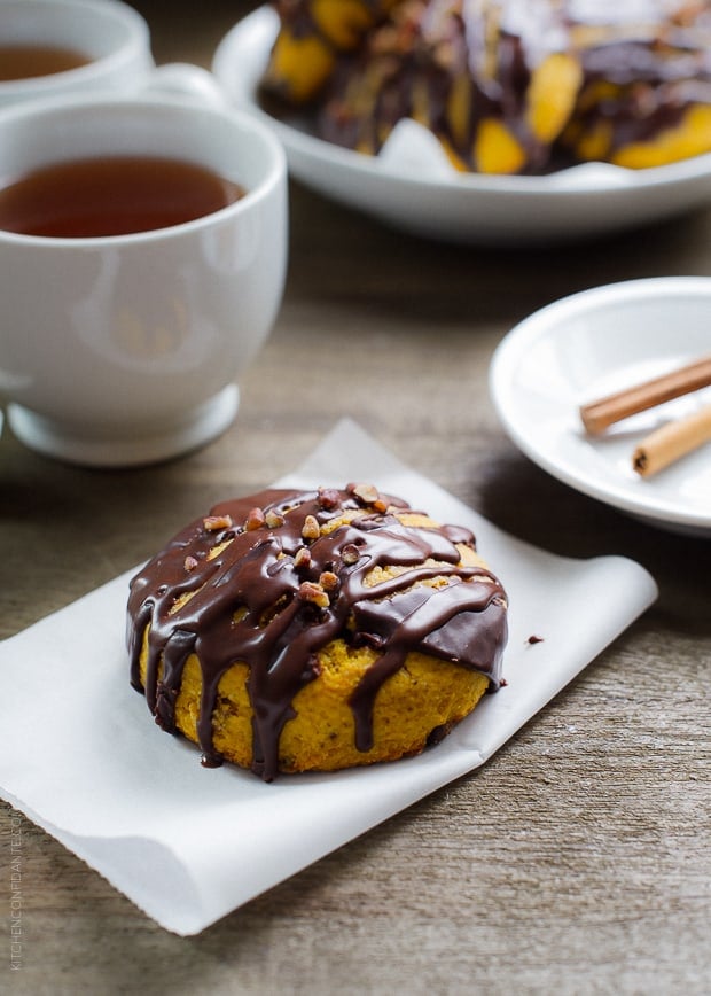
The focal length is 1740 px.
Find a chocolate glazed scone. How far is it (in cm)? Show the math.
Position in the image: (314, 629)
Endpoints: (129, 643), (504, 619)
Size in pixels = sqrt((504 - 129)^2 + (643 - 619)^2) = 376 px
Actual size ≈ 8.3 cm
Distance = focal length * actual size / size in pixels = 1740 * 8.3 / 376 = 38.4 cm
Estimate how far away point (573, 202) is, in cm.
54.0
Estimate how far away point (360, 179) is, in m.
0.56
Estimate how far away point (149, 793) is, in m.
0.38
